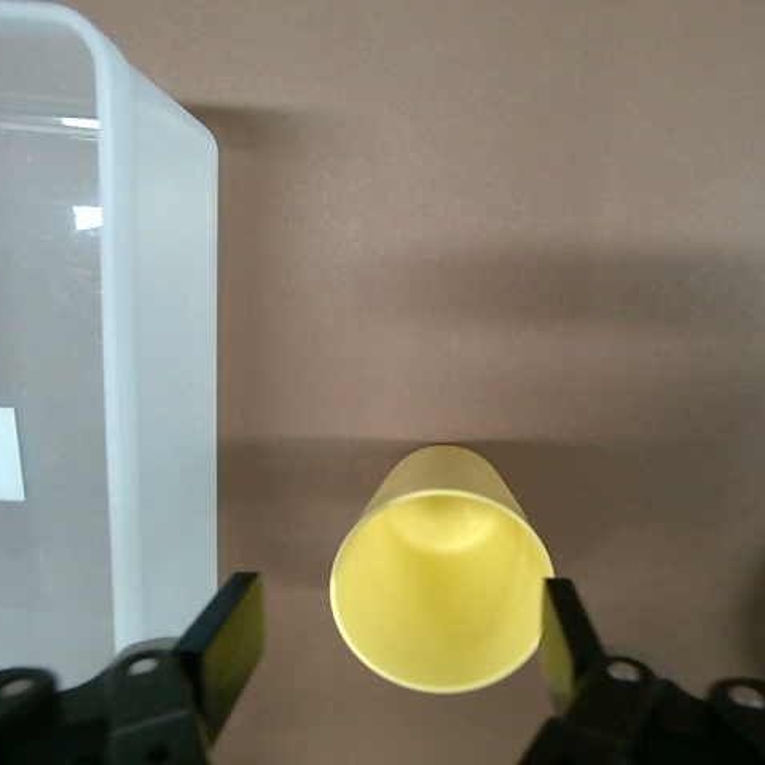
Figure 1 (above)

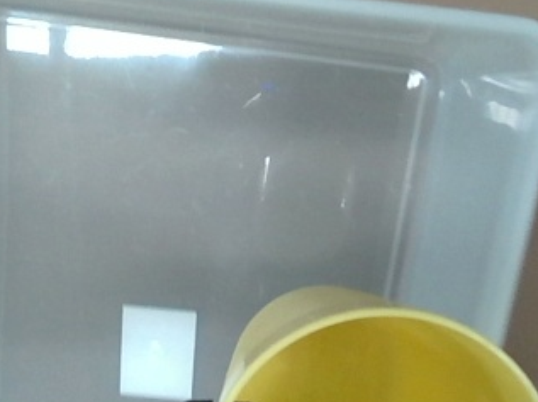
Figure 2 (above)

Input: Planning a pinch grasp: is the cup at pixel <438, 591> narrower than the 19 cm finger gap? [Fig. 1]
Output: Yes
